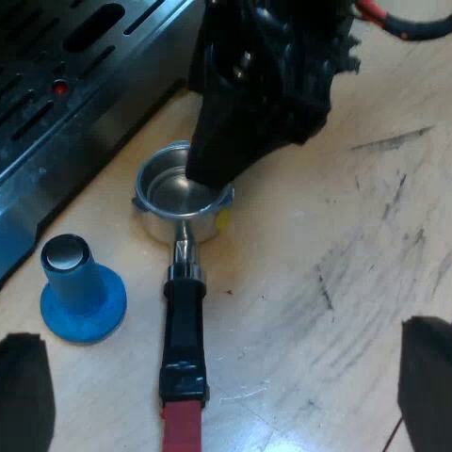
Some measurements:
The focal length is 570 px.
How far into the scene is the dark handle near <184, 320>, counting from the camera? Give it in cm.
32.3 cm

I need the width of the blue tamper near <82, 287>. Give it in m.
0.048 m

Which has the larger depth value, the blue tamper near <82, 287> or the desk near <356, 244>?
The desk

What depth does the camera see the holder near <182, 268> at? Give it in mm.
340 mm

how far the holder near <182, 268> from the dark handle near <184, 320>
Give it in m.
0.033 m

